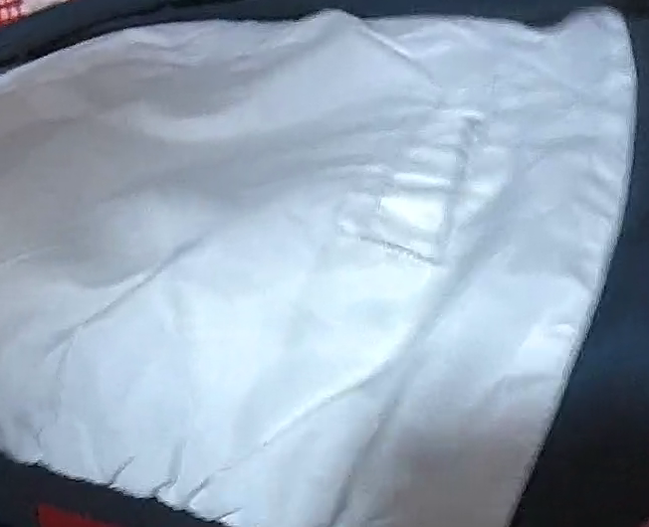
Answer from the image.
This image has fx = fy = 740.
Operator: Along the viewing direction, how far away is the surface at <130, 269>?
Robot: 16.3 centimeters
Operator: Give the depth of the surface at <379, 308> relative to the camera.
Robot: 14.0 centimeters
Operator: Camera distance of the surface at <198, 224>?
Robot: 17.4 centimeters
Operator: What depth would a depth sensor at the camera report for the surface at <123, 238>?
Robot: 17.7 centimeters
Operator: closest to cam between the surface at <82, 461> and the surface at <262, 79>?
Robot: The surface at <82, 461>
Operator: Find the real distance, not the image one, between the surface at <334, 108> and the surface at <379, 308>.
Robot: 12.2 centimeters
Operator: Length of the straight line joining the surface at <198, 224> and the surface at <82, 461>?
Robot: 6.2 centimeters
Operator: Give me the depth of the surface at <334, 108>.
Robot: 24.7 centimeters
